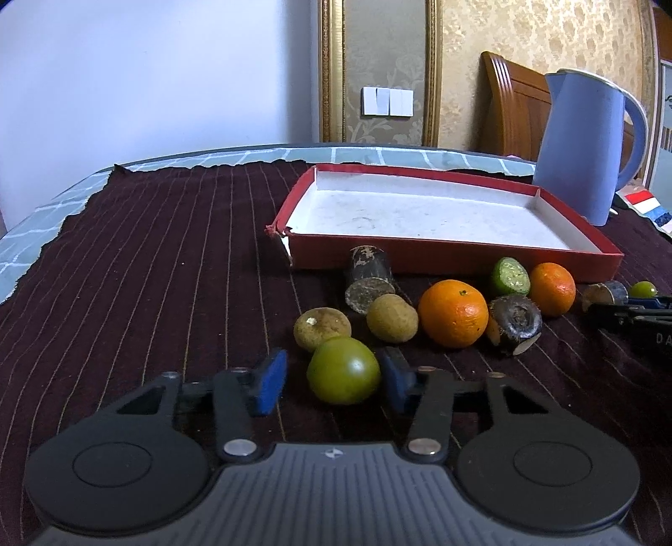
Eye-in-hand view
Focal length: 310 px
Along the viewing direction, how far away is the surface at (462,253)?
21.3 cm from the camera.
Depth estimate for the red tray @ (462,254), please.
21.3 cm.
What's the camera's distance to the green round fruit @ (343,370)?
The camera is 12.7 cm from the green round fruit @ (343,370).
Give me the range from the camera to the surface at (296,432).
I'd say 13.0 cm.
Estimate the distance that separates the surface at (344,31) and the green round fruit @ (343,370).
Estimated: 94.1 cm.
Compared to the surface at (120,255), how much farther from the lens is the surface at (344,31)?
43.2 cm farther.
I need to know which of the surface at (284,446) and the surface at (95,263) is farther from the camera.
I think the surface at (95,263).
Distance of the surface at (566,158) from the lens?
The surface at (566,158) sits about 34.1 cm away.
